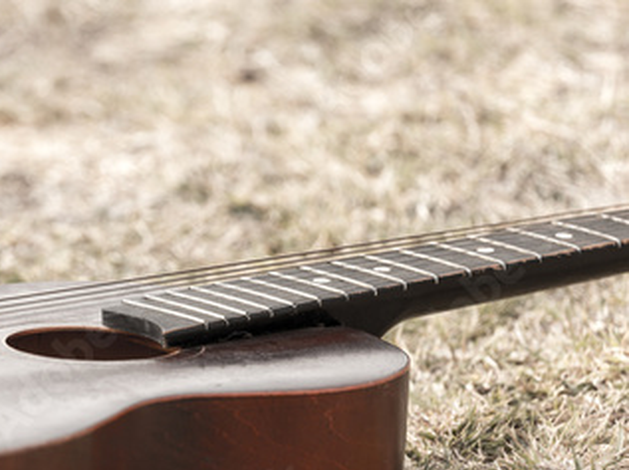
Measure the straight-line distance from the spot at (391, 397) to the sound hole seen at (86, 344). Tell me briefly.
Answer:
16.4 centimeters or so.
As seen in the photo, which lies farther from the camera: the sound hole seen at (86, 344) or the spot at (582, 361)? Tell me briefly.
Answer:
It would be the spot at (582, 361).
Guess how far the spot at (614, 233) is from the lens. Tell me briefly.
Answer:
Approximately 107.9 centimeters.
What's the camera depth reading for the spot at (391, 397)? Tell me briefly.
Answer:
Close to 94.7 centimeters.
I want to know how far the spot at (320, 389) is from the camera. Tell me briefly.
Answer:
92.1 centimeters, roughly.
